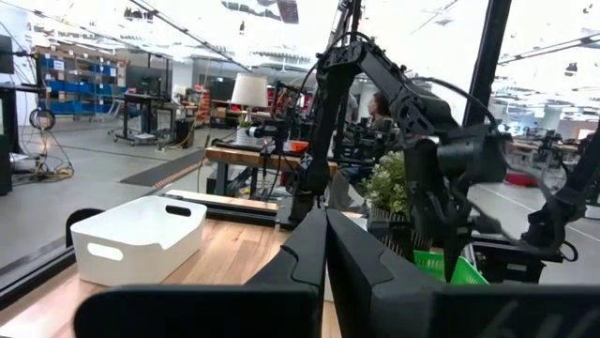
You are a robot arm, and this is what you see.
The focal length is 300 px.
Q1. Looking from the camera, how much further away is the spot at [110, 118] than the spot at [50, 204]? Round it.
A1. Approx. 2.6m.

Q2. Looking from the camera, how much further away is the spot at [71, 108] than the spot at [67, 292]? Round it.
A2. Approx. 4.3m.

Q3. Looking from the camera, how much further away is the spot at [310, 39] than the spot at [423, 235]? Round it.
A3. Approx. 4.3m.

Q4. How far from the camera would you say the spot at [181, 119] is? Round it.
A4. Approx. 5.1m.

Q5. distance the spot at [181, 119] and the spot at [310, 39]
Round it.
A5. Approx. 2.5m.

